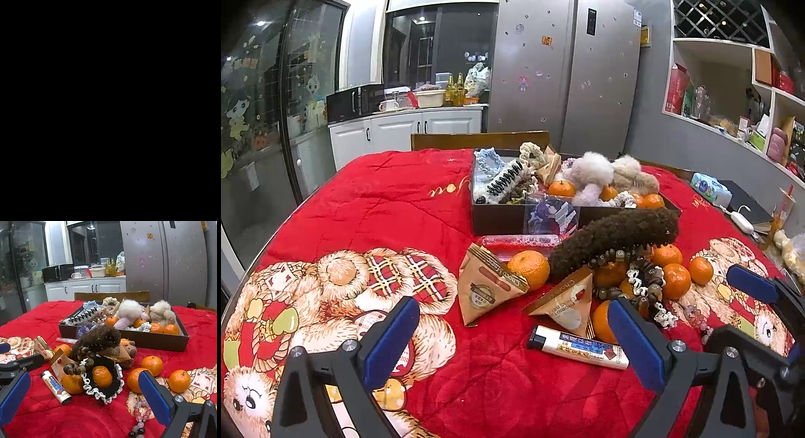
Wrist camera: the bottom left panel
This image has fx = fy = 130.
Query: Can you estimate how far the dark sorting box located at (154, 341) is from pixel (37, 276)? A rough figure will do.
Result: roughly 224 centimetres
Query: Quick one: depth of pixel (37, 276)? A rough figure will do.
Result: roughly 185 centimetres
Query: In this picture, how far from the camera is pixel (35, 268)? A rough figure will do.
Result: roughly 174 centimetres
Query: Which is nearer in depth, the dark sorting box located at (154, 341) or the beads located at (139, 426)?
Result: the beads
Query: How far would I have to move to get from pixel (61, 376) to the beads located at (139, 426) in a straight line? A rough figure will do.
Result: roughly 14 centimetres
